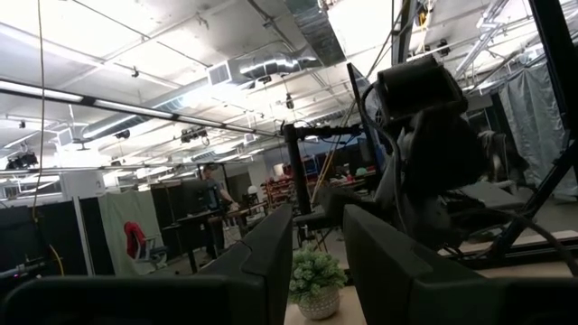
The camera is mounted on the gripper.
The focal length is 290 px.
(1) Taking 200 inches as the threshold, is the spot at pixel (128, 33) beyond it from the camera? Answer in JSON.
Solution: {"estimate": false}
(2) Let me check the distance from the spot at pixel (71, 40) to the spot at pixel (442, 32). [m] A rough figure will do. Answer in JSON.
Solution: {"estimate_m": 4.53}
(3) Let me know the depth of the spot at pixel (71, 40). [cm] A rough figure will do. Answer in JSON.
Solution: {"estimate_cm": 271}
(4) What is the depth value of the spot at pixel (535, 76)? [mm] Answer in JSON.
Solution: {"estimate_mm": 3707}
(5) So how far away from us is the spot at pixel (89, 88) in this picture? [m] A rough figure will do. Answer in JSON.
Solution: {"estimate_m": 3.45}
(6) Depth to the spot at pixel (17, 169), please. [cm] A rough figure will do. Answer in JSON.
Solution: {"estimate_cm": 432}
